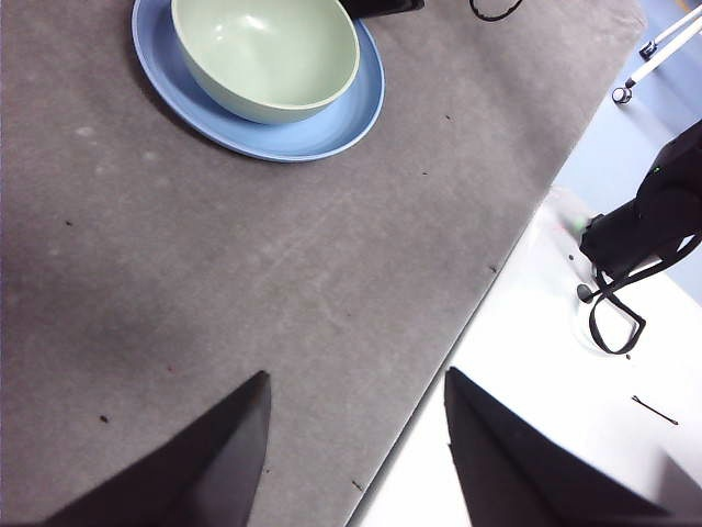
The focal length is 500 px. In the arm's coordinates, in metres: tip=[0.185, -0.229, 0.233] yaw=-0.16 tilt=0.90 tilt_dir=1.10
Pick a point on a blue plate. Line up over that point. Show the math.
Blue plate: pixel (330, 123)
Spot straight below the gripper: (234, 471)
Gap right in the picture ≈ 0.048 m
Gap up in the picture ≈ 0.275 m
Picture right, in the arm's axes = (cos(yaw), sin(yaw)) = (cos(-0.16), sin(-0.16)) = (0.987, -0.159)
Picture up, in the arm's axes = (-sin(yaw), cos(yaw)) = (0.159, 0.987)
Move = gap right × picture right + gap up × picture up = 0.048 × (0.987, -0.159) + 0.275 × (0.159, 0.987) = (0.091, 0.264) m
Goal = tip + move = (0.185, -0.229) + (0.091, 0.264) = (0.276, 0.035) m
Length of the move = √(0.091² + 0.264²) = 0.279 m
Lined up already (within 0.02 m)? 0.279 ≥ 0.02, so no
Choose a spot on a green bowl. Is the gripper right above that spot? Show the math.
Green bowl: pixel (265, 49)
Spot straight below the gripper: (234, 471)
Gap right in the picture ≈ -0.013 m, ignoring height (the point only appears right of the landing spot because of the viewpoint)
Gap up in the picture ≈ 0.333 m
Picture right, in the arm's axes = (cos(yaw), sin(yaw)) = (cos(-0.16), sin(-0.16)) = (0.987, -0.159)
Picture up, in the arm's axes = (-sin(yaw), cos(yaw)) = (0.159, 0.987)
Move = gap right × picture right + gap up × picture up = -0.013 × (0.987, -0.159) + 0.333 × (0.159, 0.987) = (0.040, 0.331) m
Goal = tip + move = (0.185, -0.229) + (0.040, 0.331) = (0.225, 0.102) m
Length of the move = √(0.040² + 0.331²) = 0.333 m
Lined up (within 0.02 m)? 0.333 ≥ 0.02, so no
